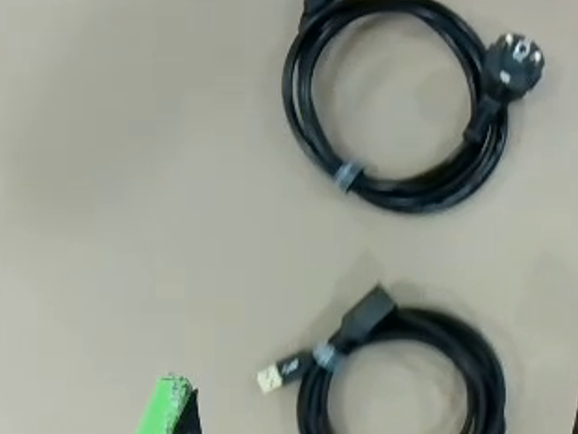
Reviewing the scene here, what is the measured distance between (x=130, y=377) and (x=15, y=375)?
0.09m

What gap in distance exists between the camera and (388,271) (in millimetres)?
404

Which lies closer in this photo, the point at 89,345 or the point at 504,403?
the point at 504,403

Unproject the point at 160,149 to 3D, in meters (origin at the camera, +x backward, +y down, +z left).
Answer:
(-0.433, -0.044, 0.085)

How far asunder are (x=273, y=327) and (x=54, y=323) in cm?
14.8

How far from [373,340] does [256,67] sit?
19.0cm

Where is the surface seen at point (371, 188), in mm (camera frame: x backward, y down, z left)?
(-400, -17, -49)

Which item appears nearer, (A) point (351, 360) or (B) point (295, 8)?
(A) point (351, 360)

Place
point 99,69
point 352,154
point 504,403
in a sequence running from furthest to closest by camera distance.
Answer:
point 99,69 > point 352,154 > point 504,403

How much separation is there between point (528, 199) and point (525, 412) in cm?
13.3

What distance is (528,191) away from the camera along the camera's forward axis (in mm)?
400

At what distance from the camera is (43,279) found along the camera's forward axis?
0.43 metres

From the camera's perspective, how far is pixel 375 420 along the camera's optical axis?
39.1 cm

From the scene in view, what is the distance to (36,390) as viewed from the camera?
1.381 ft

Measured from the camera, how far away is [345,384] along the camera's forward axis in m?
0.40

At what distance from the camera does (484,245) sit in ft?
1.31

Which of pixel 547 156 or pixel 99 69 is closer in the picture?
pixel 547 156

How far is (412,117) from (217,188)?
0.429 feet

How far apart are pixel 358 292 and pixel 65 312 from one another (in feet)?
0.63

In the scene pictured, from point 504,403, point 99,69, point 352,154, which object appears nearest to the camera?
point 504,403

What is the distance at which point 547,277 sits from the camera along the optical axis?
1.282ft

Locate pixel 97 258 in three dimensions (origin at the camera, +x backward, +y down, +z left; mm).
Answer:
(-428, 27, 126)

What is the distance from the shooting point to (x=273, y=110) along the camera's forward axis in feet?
1.40
